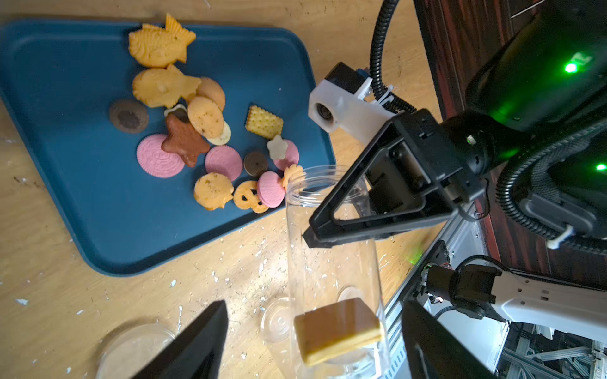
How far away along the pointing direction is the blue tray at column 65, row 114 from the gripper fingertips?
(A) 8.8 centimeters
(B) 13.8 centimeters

(B) 13.8 centimeters

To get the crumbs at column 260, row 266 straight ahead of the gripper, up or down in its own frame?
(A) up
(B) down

(B) down

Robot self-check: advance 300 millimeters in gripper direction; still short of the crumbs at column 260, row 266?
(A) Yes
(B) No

(B) No

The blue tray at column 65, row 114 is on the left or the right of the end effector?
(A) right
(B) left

(B) left

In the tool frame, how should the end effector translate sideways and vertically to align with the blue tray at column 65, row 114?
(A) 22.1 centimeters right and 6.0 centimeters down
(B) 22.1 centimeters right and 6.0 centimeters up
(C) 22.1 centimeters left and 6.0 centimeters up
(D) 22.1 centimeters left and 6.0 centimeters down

(C) 22.1 centimeters left and 6.0 centimeters up

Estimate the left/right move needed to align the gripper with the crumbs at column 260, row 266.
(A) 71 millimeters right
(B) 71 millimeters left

(B) 71 millimeters left

